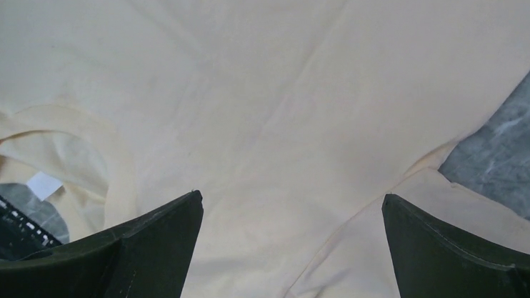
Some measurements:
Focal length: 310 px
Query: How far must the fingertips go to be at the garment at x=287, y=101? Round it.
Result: 0.12 m
